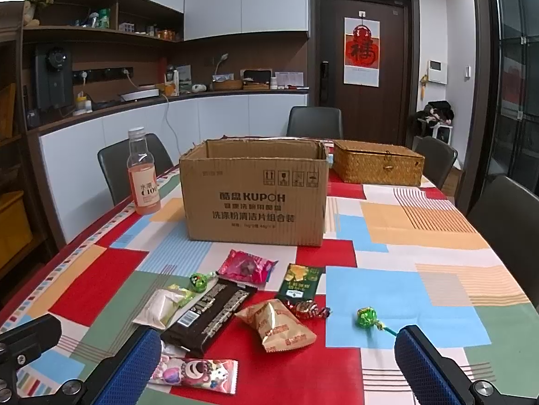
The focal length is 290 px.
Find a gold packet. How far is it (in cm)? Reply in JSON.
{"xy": [281, 324], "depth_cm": 28.1}
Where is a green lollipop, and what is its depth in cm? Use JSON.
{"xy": [368, 318], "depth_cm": 30.8}
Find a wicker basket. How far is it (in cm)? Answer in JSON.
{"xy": [377, 162], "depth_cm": 72.8}
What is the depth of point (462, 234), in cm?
51.5
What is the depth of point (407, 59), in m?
2.004
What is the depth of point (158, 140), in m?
1.144
